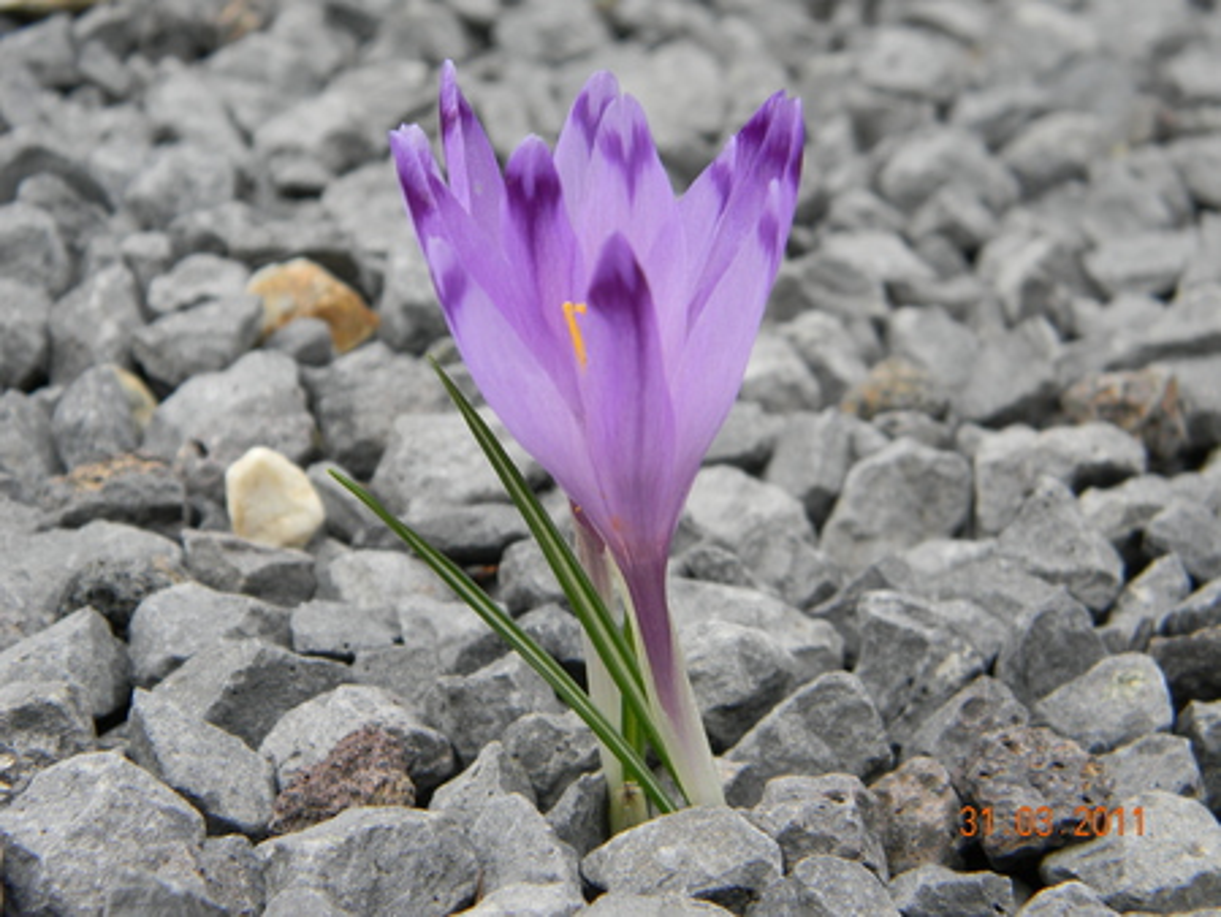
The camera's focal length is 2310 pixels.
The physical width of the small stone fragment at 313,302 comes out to 17 millimeters.
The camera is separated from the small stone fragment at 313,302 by 453 millimeters.
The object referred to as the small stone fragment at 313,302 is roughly 27 millimeters long.
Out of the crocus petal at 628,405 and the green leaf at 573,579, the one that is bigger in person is the green leaf.
